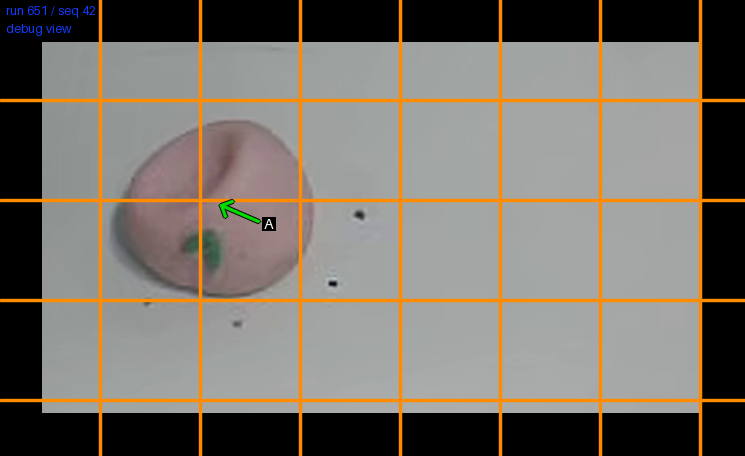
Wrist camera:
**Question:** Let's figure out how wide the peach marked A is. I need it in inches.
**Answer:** About 2.5 inches.

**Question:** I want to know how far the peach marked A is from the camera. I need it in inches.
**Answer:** Depth: 18.1 inches.

